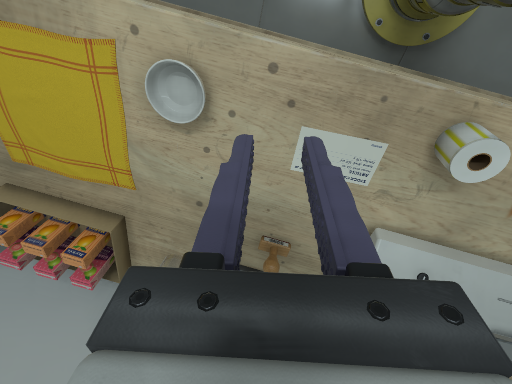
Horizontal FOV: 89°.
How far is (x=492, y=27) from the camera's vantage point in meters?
0.965

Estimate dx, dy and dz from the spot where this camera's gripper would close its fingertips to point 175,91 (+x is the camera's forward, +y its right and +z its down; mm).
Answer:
(209, -130, -117)

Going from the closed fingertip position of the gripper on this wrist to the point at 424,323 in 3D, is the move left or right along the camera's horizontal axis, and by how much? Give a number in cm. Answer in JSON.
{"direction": "right", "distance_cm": 2.1}

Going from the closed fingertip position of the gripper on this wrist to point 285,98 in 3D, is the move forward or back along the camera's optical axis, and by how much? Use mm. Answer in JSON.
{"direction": "forward", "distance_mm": 197}

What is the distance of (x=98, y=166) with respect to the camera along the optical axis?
49.2 centimetres

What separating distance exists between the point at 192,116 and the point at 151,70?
0.250 ft

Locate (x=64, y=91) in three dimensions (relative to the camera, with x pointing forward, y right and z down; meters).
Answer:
(0.413, -0.304, -0.159)

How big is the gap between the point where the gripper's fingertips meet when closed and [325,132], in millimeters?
239

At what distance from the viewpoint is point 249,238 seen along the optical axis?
0.539 metres

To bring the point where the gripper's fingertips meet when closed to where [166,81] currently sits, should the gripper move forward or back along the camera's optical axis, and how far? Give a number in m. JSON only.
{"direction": "forward", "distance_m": 0.203}

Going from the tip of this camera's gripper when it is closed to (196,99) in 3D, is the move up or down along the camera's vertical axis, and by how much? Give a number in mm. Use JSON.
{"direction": "up", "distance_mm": 105}

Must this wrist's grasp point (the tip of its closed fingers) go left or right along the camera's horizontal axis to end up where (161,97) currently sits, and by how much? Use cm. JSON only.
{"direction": "left", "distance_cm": 15.1}

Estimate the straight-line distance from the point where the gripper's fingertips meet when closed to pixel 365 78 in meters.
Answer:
0.238

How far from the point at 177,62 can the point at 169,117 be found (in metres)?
0.080

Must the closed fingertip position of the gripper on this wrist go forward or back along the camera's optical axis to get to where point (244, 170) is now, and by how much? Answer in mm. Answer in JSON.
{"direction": "back", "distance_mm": 40}

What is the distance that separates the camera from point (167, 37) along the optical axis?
1.121 ft

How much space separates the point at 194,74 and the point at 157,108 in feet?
0.264

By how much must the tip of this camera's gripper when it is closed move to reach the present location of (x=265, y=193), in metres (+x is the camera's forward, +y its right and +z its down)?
(0.299, 0.003, 0.031)

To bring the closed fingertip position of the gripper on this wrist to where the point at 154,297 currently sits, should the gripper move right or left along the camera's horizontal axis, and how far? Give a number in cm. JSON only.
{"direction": "left", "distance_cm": 3.7}

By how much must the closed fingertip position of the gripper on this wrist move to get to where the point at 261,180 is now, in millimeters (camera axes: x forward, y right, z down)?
(284, -4, 8)
